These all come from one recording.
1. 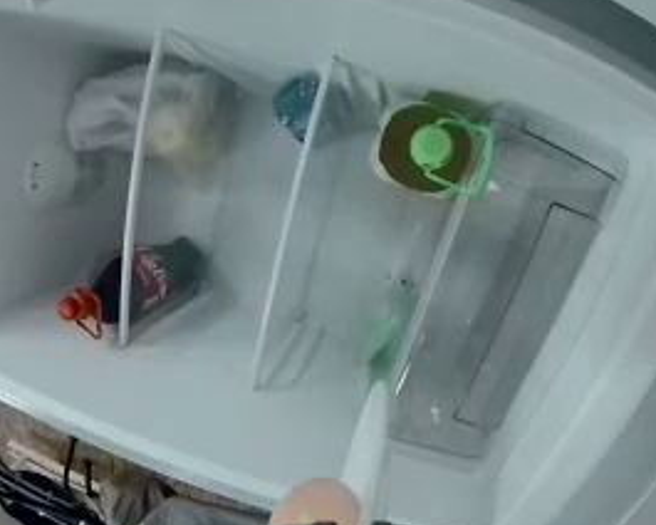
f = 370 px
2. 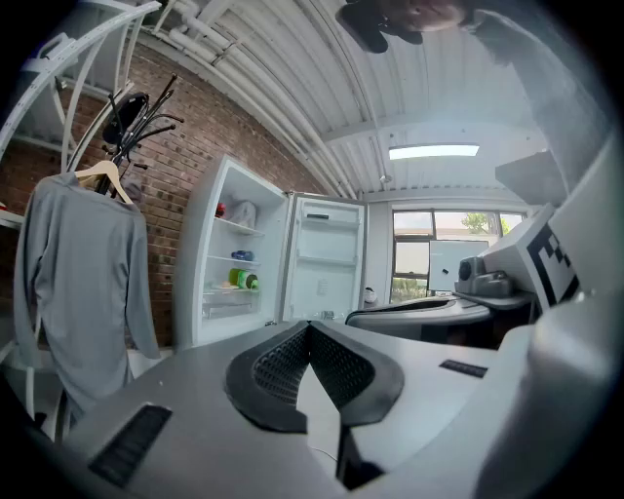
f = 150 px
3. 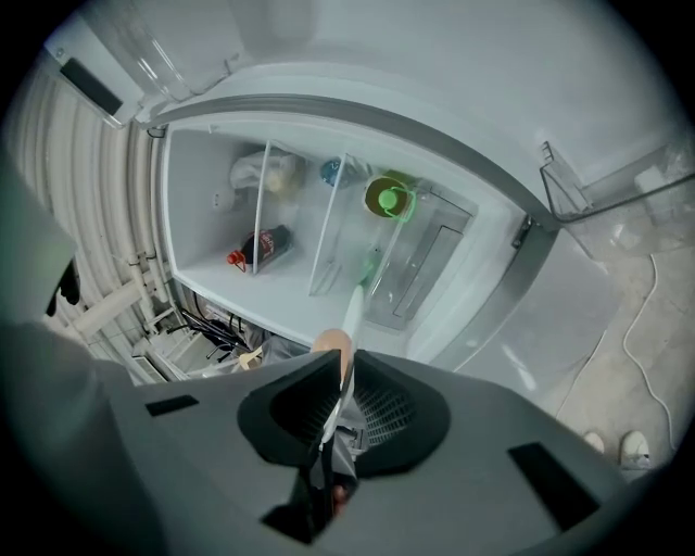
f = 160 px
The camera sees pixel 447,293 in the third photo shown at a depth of 315 millimeters.
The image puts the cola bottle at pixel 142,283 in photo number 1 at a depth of 515 millimeters.
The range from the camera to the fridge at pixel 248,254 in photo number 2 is 917 millimeters.
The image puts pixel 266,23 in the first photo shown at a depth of 329 millimeters.
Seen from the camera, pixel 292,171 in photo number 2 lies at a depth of 1812 millimeters.
